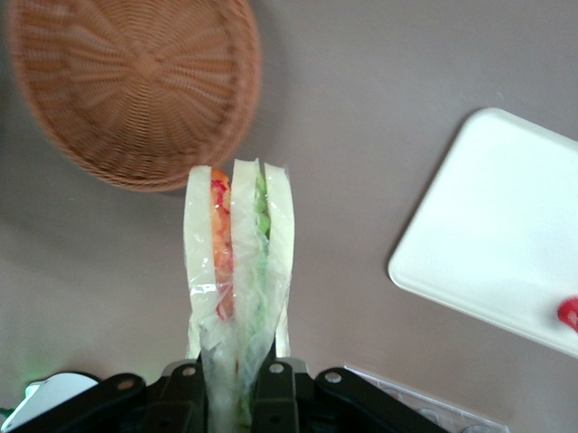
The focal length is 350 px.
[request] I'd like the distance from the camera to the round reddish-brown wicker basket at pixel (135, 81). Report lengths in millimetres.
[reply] The range from the camera to the round reddish-brown wicker basket at pixel (135, 81) is 438 mm.
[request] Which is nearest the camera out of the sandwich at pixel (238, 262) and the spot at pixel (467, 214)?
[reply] Of the spot at pixel (467, 214) and the sandwich at pixel (238, 262), the one nearer the lens is the sandwich at pixel (238, 262).
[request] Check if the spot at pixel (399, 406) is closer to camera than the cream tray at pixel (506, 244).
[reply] Yep
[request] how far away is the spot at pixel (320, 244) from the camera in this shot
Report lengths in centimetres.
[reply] In camera coordinates, the spot at pixel (320, 244) has a depth of 51.1 cm.
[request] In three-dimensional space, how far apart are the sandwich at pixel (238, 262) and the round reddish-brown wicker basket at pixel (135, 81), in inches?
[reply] A straight line from the sandwich at pixel (238, 262) to the round reddish-brown wicker basket at pixel (135, 81) would be 15.2 in long.
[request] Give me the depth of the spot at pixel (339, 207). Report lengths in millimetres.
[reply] The range from the camera to the spot at pixel (339, 207) is 490 mm.
